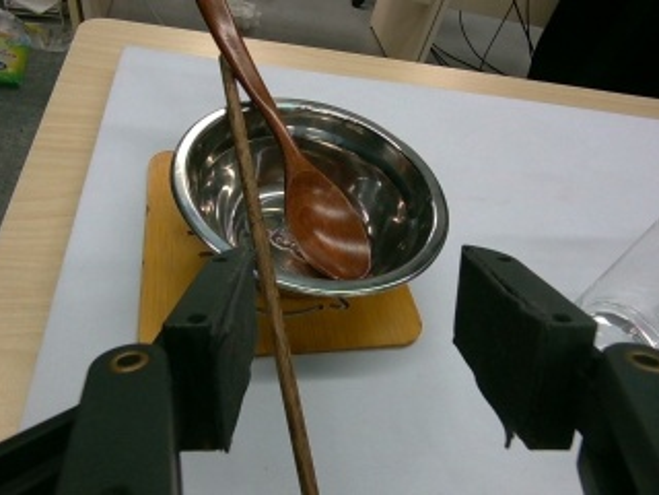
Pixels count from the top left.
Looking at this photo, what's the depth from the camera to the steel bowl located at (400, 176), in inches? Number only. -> 10.0
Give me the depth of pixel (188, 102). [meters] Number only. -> 0.319
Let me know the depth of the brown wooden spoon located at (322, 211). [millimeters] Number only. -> 242
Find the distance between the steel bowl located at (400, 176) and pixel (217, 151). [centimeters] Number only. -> 10.2
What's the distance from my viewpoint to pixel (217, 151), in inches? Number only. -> 9.3
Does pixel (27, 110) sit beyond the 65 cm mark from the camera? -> Yes.
